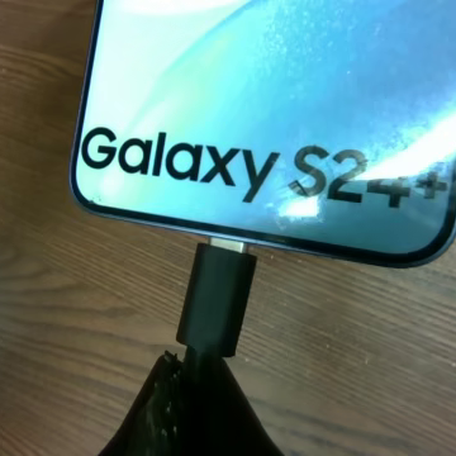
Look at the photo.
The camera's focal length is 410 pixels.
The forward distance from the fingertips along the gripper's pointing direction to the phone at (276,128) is 0.7 cm.
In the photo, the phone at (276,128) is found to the right of the gripper.
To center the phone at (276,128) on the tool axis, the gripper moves 1.4 cm to the right and 5.6 cm up.
